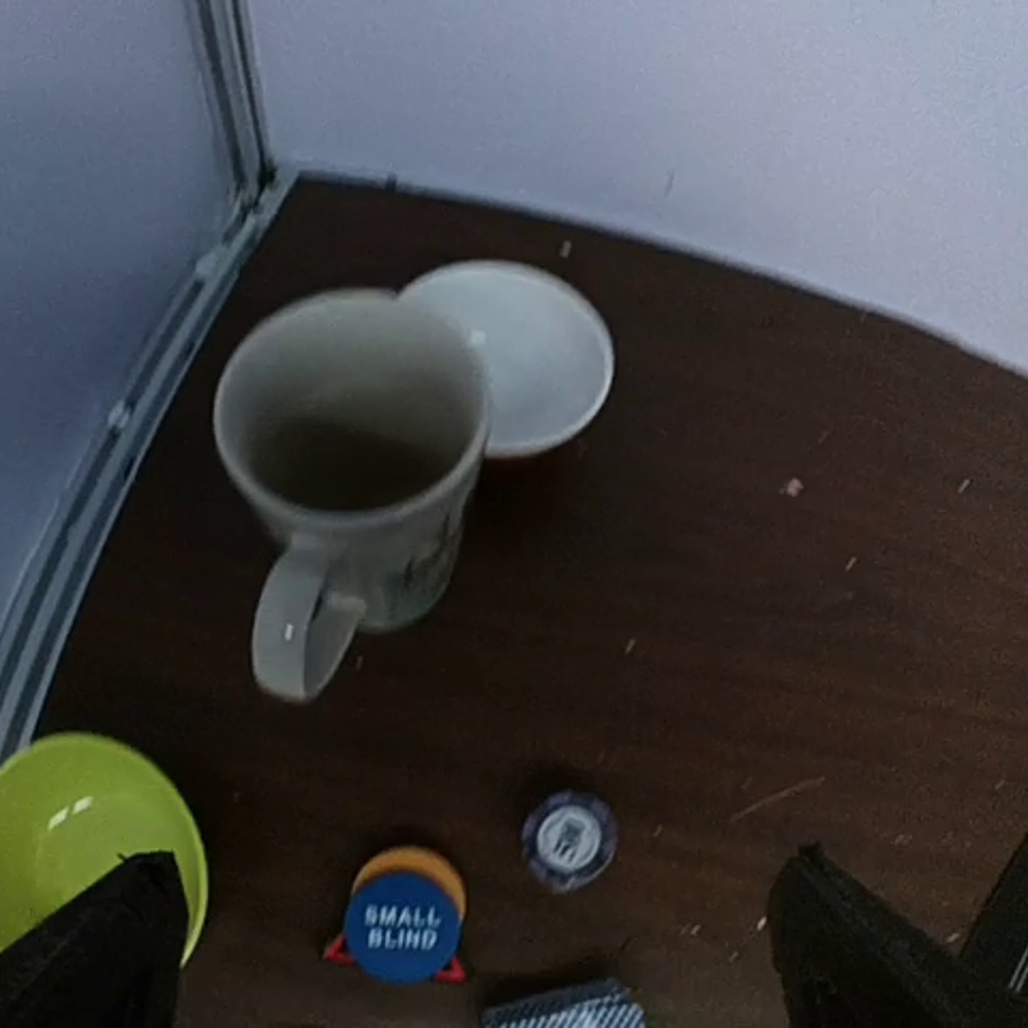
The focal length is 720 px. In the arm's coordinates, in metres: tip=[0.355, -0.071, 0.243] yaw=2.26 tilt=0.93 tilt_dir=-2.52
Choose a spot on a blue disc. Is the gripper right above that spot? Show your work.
Blue disc: pixel (399, 919)
Spot straight below the gripper: (434, 895)
Gap right in the picture ≈ -0.015 m
Gap up in the picture ≈ -0.010 m
Picture right, in the arm's axes = (cos(yaw), sin(yaw)) = (cos(2.26), sin(2.26)) = (-0.636, 0.772)
Picture up, in the arm's axes = (-sin(yaw), cos(yaw)) = (-0.772, -0.636)
Move = gap right * picture right + gap up * picture up = -0.015 * (-0.636, 0.772) + (-0.010) * (-0.772, -0.636) = (0.017, -0.005) m
Goal = tip + move = (0.355, -0.071) + (0.017, -0.005) = (0.372, -0.076) m
Distance to move = sqrt(0.017^2 + (-0.005)^2) = 0.018 m
Lined up (within 0.02 m)? 0.018 < 0.02, so yes
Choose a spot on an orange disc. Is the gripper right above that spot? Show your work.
Orange disc: pixel (403, 857)
Spot straight below the gripper: (434, 895)
Gap right in the picture ≈ -0.014 m
Gap up in the picture ≈ 0.016 m
Picture right, in the arm's axes = (cos(yaw), sin(yaw)) = (cos(2.26), sin(2.26)) = (-0.636, 0.772)
Picture up, in the arm's axes = (-sin(yaw), cos(yaw)) = (-0.772, -0.636)
Move = gap right * picture right + gap up * picture up = -0.014 * (-0.636, 0.772) + 0.016 * (-0.772, -0.636) = (-0.003, -0.021) m
Goal = tip + move = (0.355, -0.071) + (-0.003, -0.021) = (0.352, -0.092) m
Distance to move = sqrt((-0.003)^2 + (-0.021)^2) = 0.021 m
Lined up (within 0.02 m)? 0.021 >= 0.02, so no
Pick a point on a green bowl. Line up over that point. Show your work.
Green bowl: pixel (76, 804)
Spot straight below the gripper: (434, 895)
Gap right in the picture ≈ -0.164 m
Gap up in the picture ≈ 0.025 m
Picture right, in the arm's axes = (cos(yaw), sin(yaw)) = (cos(2.26), sin(2.26)) = (-0.636, 0.772)
Picture up, in the arm's axes = (-sin(yaw), cos(yaw)) = (-0.772, -0.636)
Move = gap right * picture right + gap up * picture up = -0.164 * (-0.636, 0.772) + 0.025 * (-0.772, -0.636) = (0.085, -0.143) m
Goal = tip + move = (0.355, -0.071) + (0.085, -0.143) = (0.440, -0.214) m
Distance to move = sqrt(0.085^2 + (-0.143)^2) = 0.166 m
Lined up to begin with (within 0.02 m)? 0.166 >= 0.02, so no
